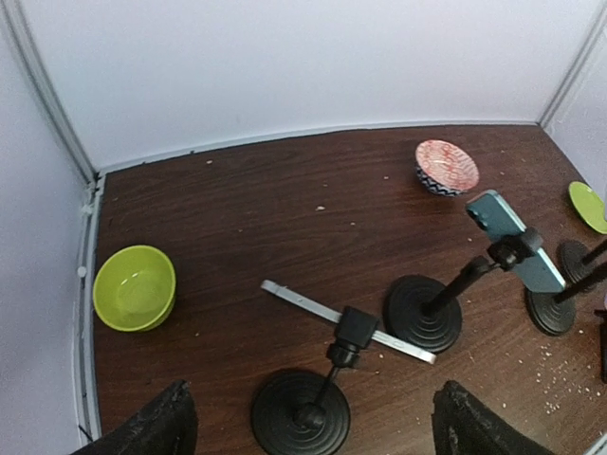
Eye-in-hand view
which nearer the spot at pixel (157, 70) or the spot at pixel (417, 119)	the spot at pixel (157, 70)
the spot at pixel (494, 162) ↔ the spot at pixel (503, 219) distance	39.1 cm
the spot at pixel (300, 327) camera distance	38.7 cm
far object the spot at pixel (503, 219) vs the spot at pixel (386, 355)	the spot at pixel (386, 355)
